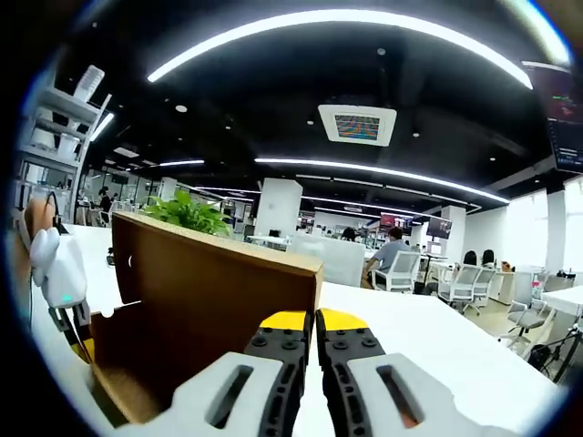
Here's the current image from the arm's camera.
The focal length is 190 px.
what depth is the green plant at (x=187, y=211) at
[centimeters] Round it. About 60 centimeters from the camera.
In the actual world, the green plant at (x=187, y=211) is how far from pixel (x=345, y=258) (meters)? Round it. Looks like 0.87 meters.
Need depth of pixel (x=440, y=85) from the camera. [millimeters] Its depth is about 1275 millimeters.
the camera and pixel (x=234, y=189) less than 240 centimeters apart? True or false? False.
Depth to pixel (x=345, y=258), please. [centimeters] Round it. Its depth is about 110 centimeters.
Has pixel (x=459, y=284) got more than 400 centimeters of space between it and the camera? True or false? False.
